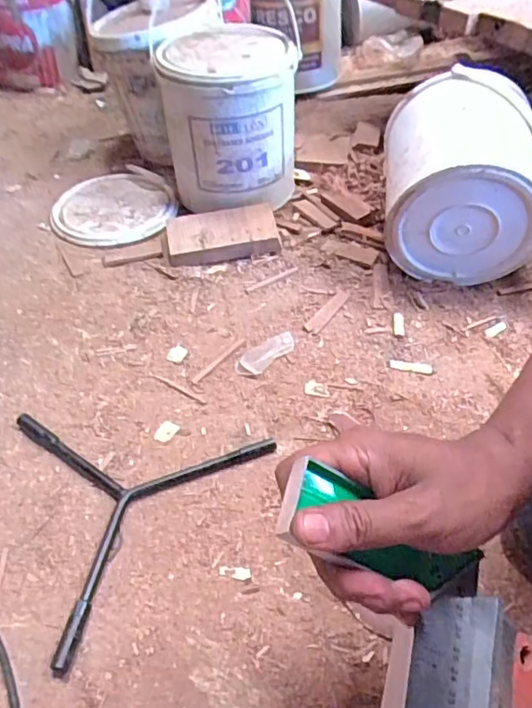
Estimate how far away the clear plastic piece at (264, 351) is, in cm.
62.3
